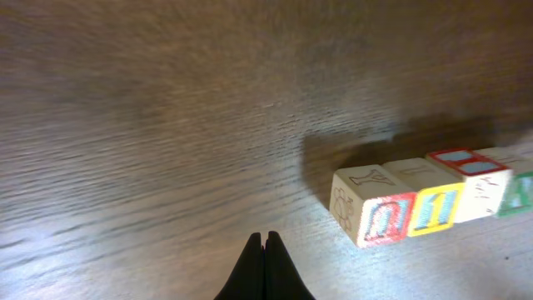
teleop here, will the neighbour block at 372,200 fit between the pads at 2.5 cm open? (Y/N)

N

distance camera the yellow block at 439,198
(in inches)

5.4 in

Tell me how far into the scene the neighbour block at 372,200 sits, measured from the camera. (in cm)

12.9 cm

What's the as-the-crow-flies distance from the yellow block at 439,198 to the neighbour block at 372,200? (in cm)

3.8 cm

